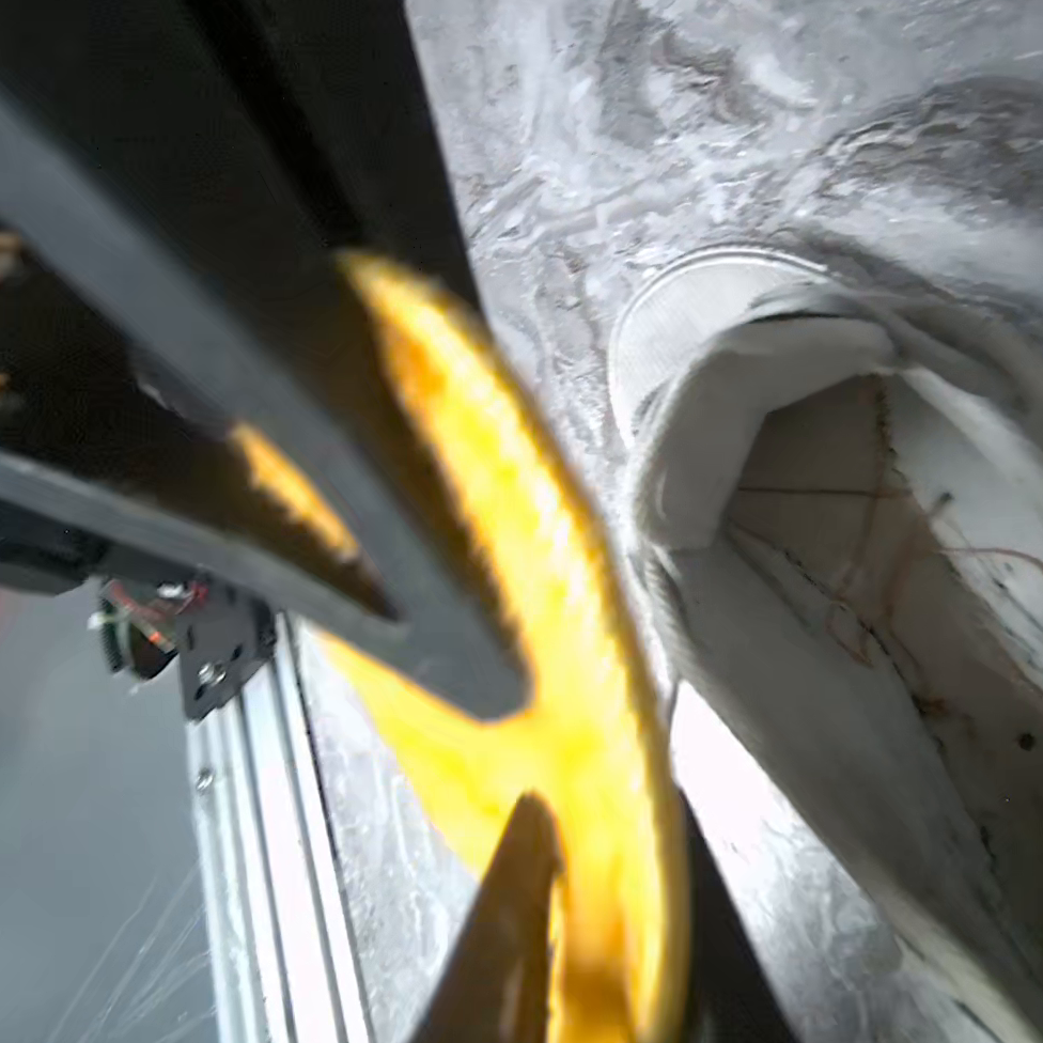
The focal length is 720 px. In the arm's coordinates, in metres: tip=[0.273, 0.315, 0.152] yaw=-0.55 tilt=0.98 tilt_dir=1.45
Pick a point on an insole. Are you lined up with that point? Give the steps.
Insole: at (531, 572)
Spot straight below the gripper: (866, 785)
Error right in the image ≈ 0.012 m, after correcting for the viewing angle (in raw pixels, the point is left of the landing spot)
Error up in the image ≈ 0.025 m
Image right, in the arm's axes = (cos(yaw), sin(yaw)) = (cos(-0.55), sin(-0.55)) = (0.853, -0.523)
Image up, in the arm's axes = (-sin(yaw), cos(yaw)) = (0.523, 0.853)
Move = error right · image right + error up · image up = 0.012 · (0.853, -0.523) + 0.025 · (0.523, 0.853) = (0.023, 0.015) m
Target = tip + move = (0.273, 0.315) + (0.023, 0.015) = (0.296, 0.330) m
Length of the move = √(0.023² + 0.015²) = 0.027 m
Lined up (within 0.02 m)? 0.027 ≥ 0.02, so no
